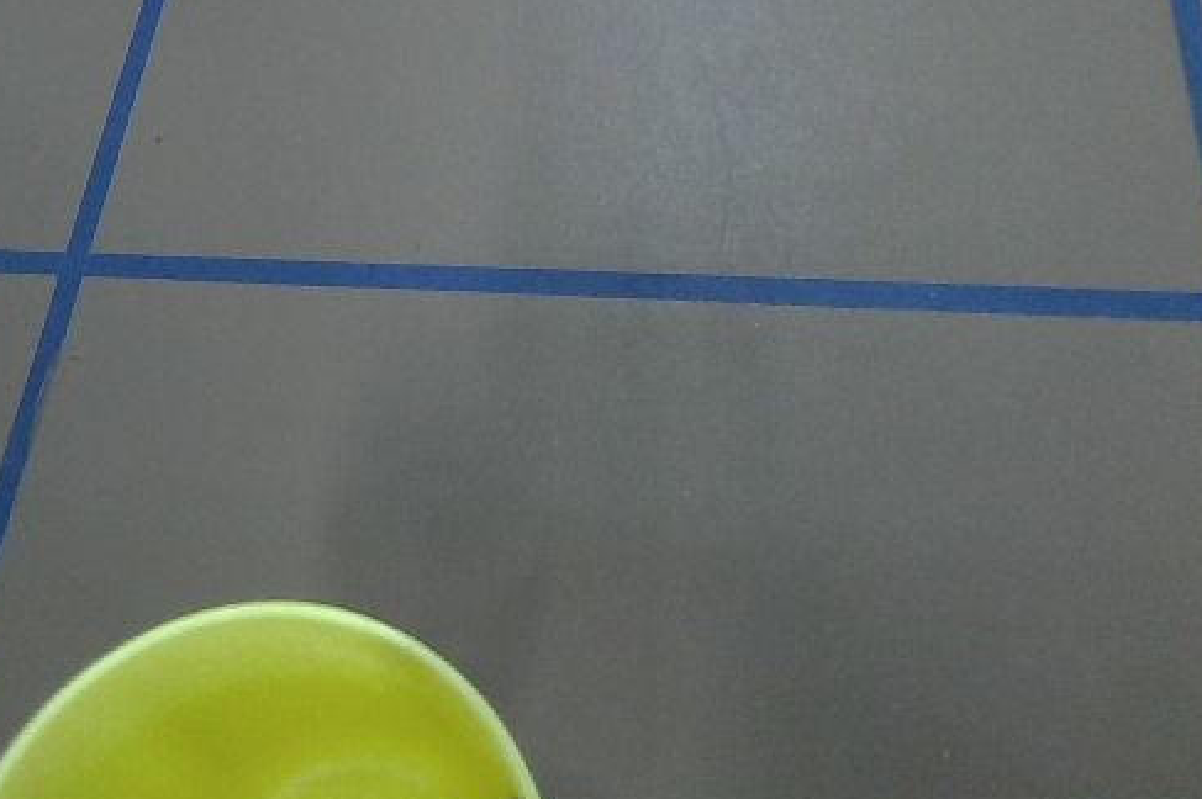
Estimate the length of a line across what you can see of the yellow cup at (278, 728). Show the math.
True size ≈ 7.3 cm
Endpoints: (25, 728), (504, 728)
Size in pixels = 504 - 25 = 479 px
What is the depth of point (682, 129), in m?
0.419
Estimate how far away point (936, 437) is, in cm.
35.5
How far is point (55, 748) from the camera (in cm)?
17.7
